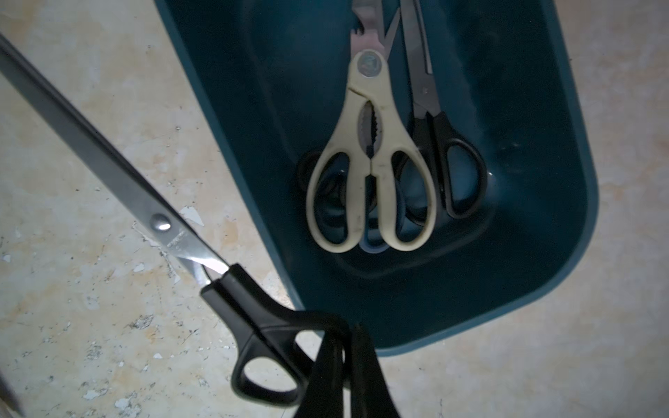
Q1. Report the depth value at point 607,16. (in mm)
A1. 160 mm.

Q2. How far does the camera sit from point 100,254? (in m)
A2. 0.194 m.

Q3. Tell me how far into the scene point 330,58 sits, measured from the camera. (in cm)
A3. 16.6 cm.

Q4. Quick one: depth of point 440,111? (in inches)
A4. 6.5 in.

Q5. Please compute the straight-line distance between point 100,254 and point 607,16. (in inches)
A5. 16.4 in.

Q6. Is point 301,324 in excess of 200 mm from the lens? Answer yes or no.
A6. No.

